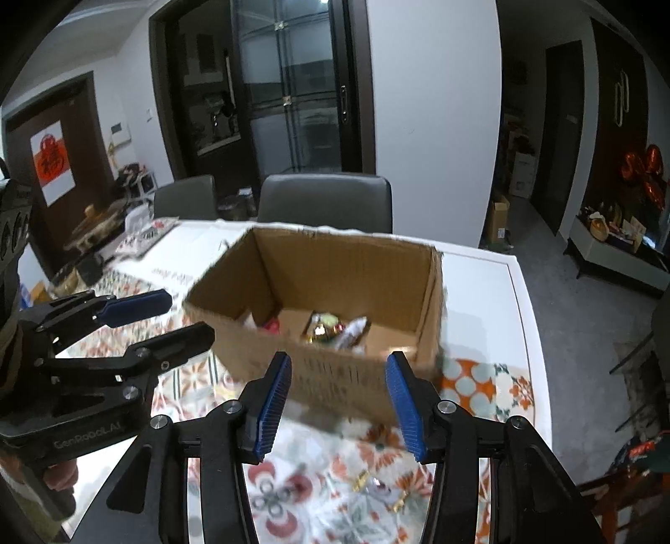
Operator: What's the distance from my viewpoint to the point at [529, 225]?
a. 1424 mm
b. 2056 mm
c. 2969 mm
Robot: b
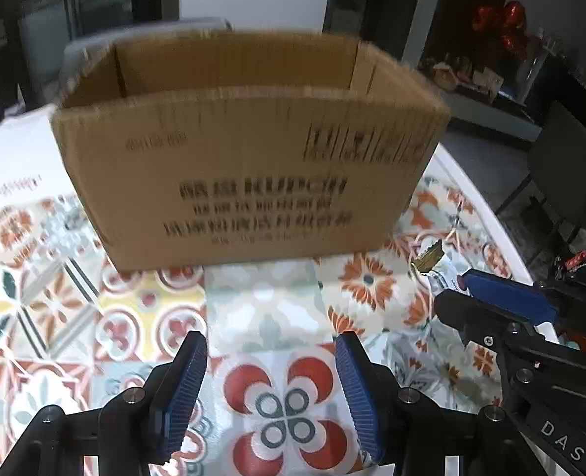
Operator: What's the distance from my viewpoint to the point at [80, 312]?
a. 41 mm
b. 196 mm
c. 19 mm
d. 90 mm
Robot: b
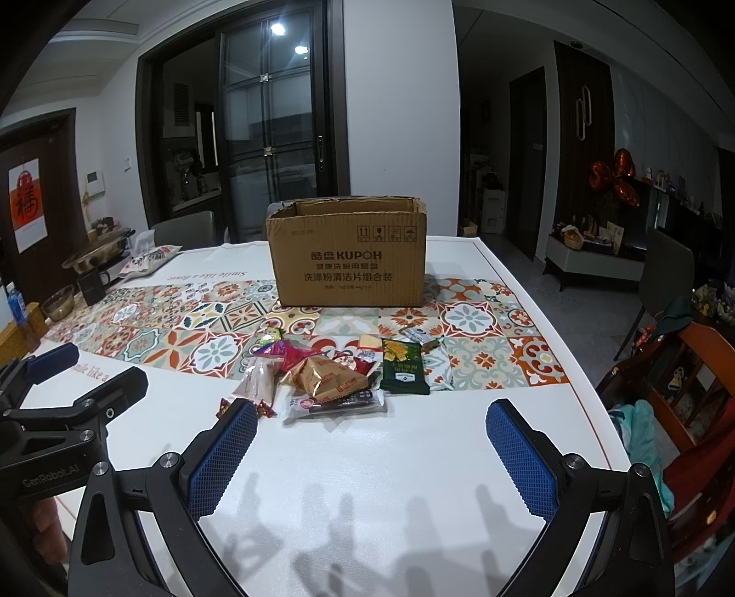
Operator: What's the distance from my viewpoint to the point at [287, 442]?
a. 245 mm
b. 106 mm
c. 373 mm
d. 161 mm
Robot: a
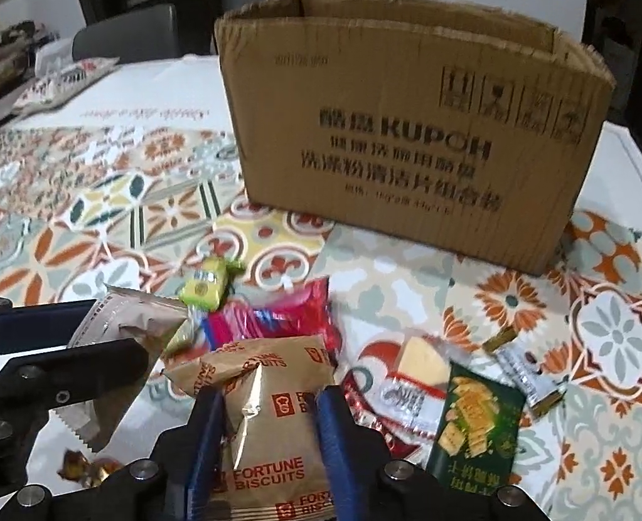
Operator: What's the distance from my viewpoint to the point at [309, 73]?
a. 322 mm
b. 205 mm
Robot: b
